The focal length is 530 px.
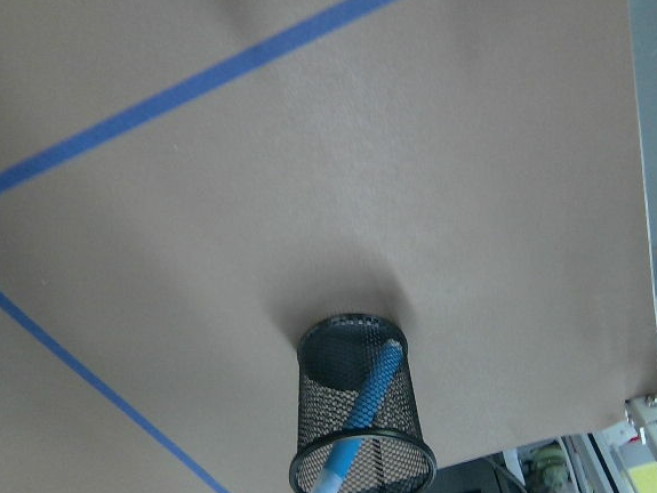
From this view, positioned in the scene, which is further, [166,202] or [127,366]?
[127,366]

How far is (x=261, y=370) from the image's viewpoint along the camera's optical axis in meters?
0.407

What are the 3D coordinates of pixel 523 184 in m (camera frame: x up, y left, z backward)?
(0.037, -0.116, -0.309)

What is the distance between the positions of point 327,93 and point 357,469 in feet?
0.812

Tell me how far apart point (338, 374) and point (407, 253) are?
3.56 inches

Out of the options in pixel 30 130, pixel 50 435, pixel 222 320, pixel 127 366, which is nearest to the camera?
pixel 30 130

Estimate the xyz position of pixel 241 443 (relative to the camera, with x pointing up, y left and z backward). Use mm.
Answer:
(-174, 77, -467)

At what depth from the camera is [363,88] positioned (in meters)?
0.271

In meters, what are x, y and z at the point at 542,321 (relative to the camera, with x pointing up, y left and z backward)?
(-0.055, -0.157, -0.383)

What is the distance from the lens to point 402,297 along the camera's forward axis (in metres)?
0.363

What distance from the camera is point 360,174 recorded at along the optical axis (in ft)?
0.990

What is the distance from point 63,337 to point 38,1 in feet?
0.749

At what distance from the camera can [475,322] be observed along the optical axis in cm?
38.2

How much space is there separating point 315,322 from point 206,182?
0.132 m

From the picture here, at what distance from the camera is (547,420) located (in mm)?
462

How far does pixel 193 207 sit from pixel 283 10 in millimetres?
123

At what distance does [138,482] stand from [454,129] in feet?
1.429

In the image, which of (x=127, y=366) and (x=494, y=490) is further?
(x=494, y=490)

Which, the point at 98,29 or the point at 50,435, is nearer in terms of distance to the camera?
the point at 98,29

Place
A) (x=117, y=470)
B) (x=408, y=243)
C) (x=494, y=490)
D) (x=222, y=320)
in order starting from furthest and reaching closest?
(x=494, y=490) → (x=117, y=470) → (x=222, y=320) → (x=408, y=243)

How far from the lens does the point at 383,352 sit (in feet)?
1.155

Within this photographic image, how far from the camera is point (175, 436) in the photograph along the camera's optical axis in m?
0.458

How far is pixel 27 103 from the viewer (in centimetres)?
27.0
